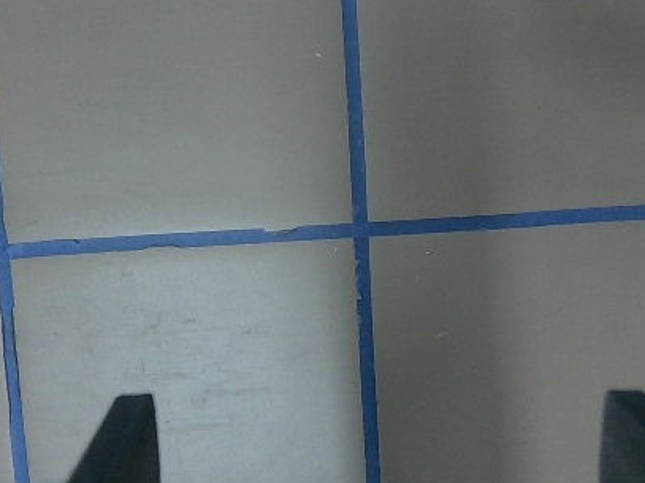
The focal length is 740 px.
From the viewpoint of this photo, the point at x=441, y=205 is 494 mm away.
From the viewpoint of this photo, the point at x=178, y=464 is 515 mm away.
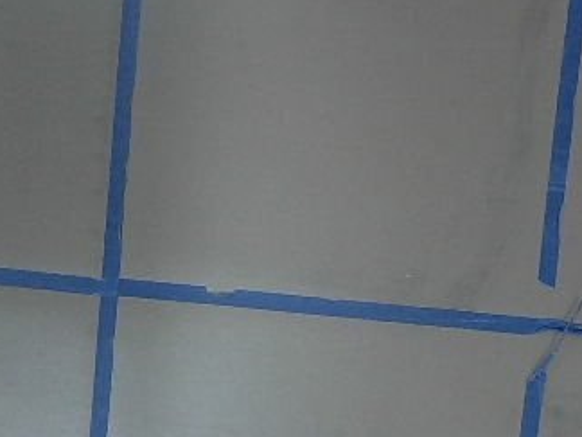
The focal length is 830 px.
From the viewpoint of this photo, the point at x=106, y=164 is 480 mm away.
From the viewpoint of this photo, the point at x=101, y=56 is 482 mm away.
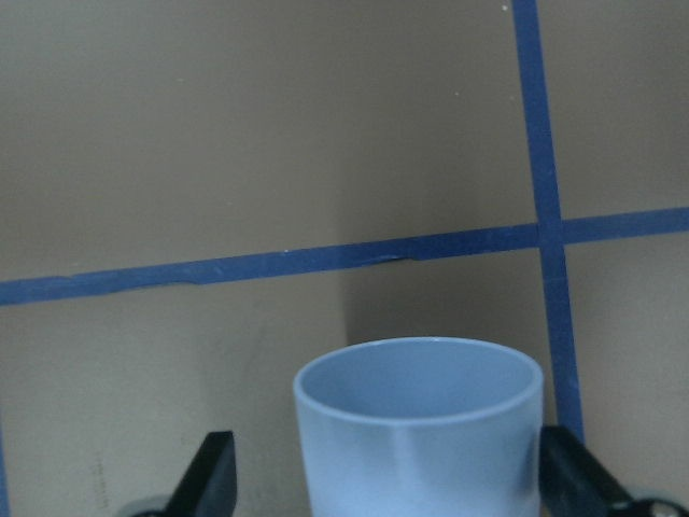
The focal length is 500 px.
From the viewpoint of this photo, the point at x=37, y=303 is 208 mm away.
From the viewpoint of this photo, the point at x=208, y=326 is 207 mm away.
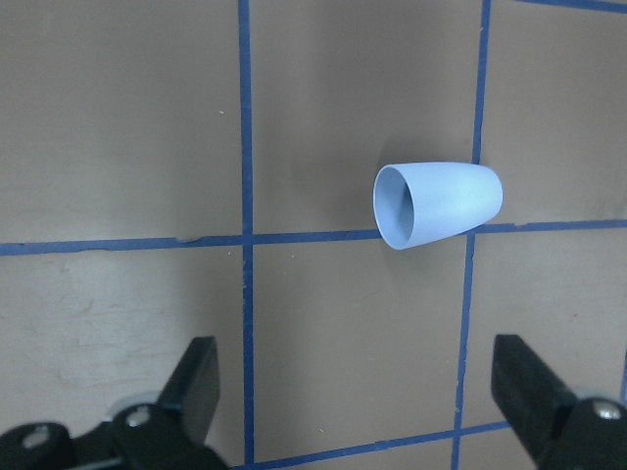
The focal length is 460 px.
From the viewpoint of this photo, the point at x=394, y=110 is 454 mm away.
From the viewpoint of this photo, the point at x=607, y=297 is 561 mm away.
